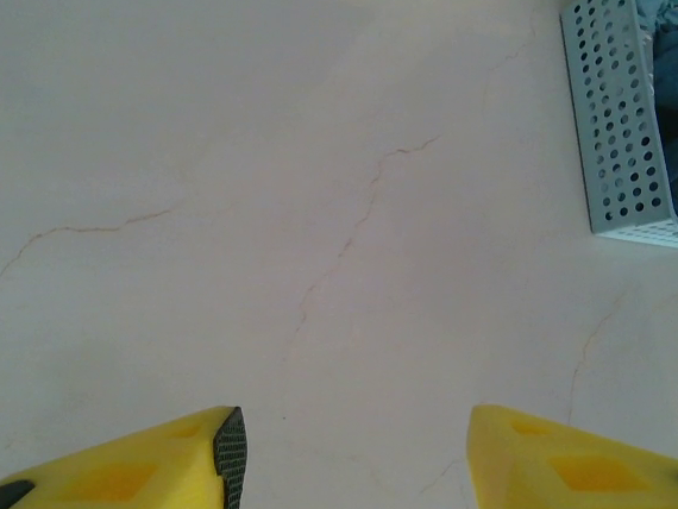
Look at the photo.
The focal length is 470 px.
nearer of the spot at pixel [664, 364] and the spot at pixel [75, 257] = spot at pixel [75, 257]
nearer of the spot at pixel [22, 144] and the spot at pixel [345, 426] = spot at pixel [22, 144]
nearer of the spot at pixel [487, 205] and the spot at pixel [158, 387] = spot at pixel [158, 387]
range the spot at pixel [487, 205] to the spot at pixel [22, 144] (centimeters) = 34.3
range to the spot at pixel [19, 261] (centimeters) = 24.3
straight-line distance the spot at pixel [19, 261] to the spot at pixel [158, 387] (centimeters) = 9.8
